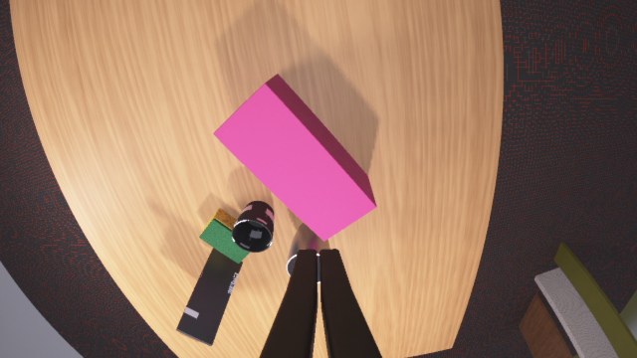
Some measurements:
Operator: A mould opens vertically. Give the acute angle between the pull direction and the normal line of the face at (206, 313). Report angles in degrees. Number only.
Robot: 76
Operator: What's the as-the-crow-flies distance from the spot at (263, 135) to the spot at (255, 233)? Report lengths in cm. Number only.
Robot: 23
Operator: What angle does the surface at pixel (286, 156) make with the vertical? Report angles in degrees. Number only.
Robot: 90
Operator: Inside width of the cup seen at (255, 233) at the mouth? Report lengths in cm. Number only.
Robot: 7
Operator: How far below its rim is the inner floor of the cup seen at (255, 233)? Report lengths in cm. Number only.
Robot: 6
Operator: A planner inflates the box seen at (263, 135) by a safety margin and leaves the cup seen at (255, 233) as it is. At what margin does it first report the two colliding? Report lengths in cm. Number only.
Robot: 7
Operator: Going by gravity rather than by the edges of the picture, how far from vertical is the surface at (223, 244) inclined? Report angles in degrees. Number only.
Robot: 90
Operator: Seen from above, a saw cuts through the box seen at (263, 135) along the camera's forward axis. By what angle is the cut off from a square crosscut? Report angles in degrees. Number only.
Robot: 50
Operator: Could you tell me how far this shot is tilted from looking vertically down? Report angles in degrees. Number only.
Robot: 27
